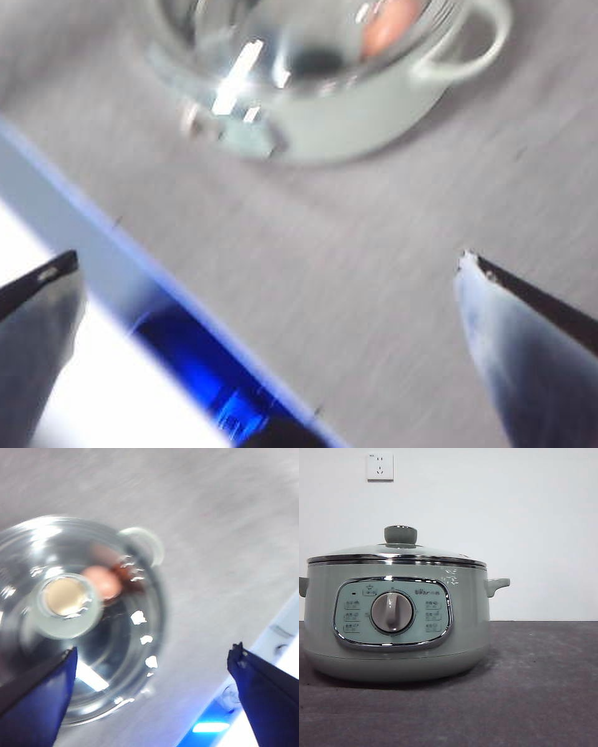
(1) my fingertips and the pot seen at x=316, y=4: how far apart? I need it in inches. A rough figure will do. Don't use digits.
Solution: seventeen inches
